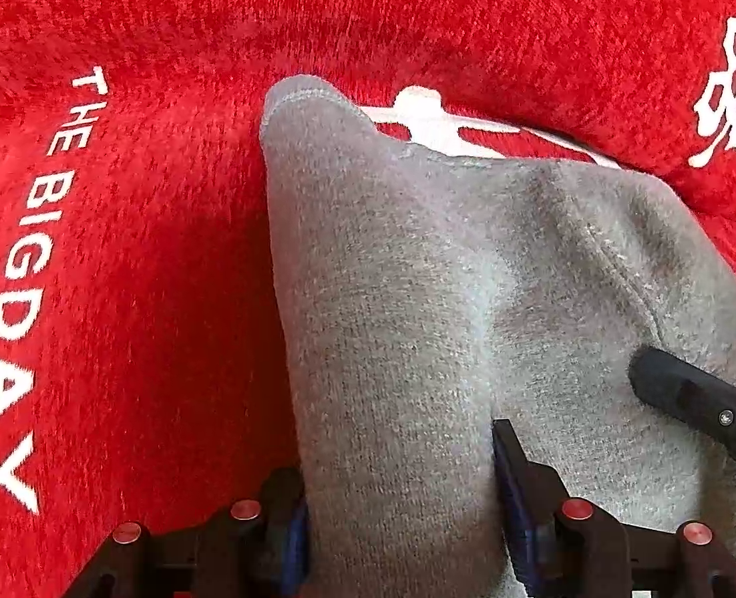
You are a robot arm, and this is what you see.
Next: the point at (531, 218) or the point at (232, 148), which is closer to the camera?
A. the point at (232, 148)
B. the point at (531, 218)
-> B.
How far off is the point at (678, 144) from the point at (597, 401)?
A. 33.5 centimeters
B. 16.5 centimeters
-> A.
Give the depth of the point at (674, 60) relative to the camera.
A. 12.5 centimeters
B. 21.8 centimeters
C. 4.1 centimeters
D. 7.2 centimeters
-> B.
Which one's further back, the point at (678, 144) or the point at (597, 401)?
A. the point at (678, 144)
B. the point at (597, 401)
-> A.
What's the depth of the point at (368, 210) in this frame?
A. 6.3 centimeters
B. 12.1 centimeters
-> B.
Camera distance of the point at (690, 174)?
A. 69.6 centimeters
B. 33.1 centimeters
-> B.
Estimate, in the real 3D scene, the distance from the point at (531, 218) to the point at (674, 60).
A. 23.7 centimeters
B. 44.5 centimeters
-> A.
The point at (368, 210) and the point at (232, 148): distance?
A. 32.2 centimeters
B. 15.3 centimeters
-> B.
